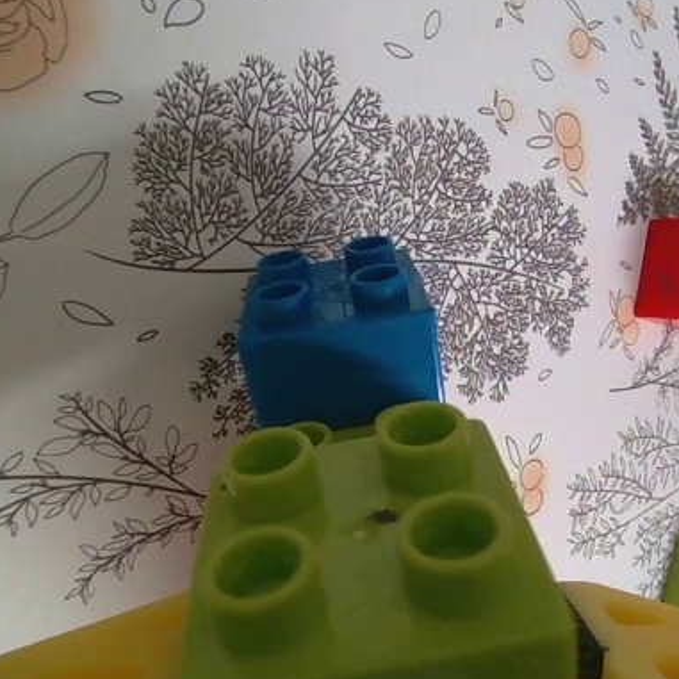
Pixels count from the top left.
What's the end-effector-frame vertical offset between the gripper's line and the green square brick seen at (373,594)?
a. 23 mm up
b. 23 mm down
a. 23 mm up
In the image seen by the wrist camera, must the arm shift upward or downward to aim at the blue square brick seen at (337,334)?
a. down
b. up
b. up
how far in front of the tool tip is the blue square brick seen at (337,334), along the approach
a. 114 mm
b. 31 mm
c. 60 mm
b. 31 mm
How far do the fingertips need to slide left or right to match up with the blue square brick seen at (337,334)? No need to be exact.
10 mm left
